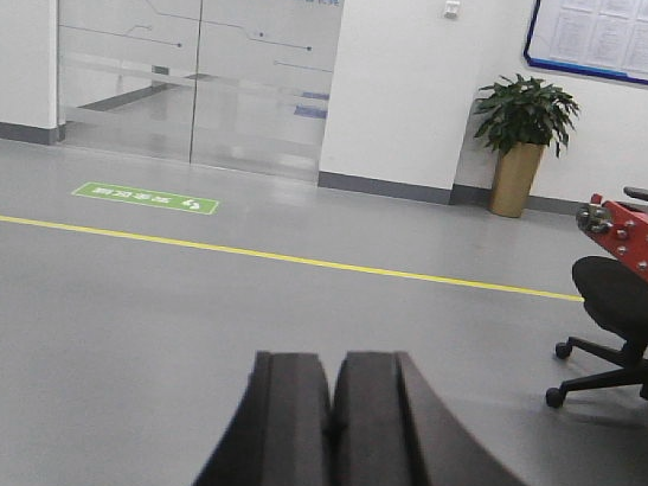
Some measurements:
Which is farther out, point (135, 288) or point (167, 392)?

point (135, 288)

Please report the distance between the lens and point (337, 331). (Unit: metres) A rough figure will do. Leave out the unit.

2.1

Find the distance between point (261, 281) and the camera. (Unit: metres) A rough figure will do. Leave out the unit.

2.4

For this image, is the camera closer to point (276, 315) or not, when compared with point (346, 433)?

no

